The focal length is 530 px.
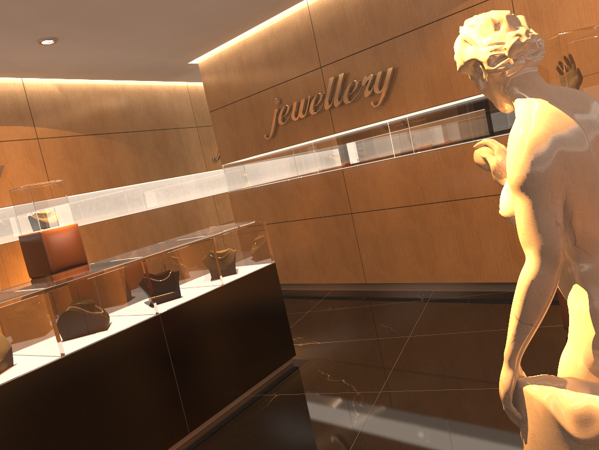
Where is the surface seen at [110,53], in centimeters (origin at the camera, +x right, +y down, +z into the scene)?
(-218, -197, 612)

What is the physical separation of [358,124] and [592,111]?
14.7ft

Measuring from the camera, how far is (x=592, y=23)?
3934mm

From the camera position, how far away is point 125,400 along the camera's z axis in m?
3.04

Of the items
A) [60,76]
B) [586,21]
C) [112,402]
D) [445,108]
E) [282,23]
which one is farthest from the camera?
[60,76]

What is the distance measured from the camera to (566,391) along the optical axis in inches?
49.1

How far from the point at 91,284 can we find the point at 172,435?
109 centimetres

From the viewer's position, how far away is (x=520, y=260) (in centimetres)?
484

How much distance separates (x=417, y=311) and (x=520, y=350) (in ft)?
12.5

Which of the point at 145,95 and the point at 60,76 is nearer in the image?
the point at 60,76

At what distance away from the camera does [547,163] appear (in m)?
1.20

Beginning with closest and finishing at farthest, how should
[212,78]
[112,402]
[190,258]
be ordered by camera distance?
[112,402] < [190,258] < [212,78]

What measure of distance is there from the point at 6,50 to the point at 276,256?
152 inches

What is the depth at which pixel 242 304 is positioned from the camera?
3.95 m

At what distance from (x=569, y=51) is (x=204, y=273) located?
271 cm

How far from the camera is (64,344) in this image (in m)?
2.79

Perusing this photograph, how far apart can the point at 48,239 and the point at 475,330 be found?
4320 mm

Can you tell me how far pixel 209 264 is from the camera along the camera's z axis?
3.73 m

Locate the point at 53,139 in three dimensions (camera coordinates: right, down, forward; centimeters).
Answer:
(-308, -107, 665)

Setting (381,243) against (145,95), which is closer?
(381,243)

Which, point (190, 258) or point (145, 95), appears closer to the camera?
point (190, 258)

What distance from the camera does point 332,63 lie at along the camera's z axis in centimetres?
580

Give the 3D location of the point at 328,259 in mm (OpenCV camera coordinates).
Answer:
(354, 420, 6481)
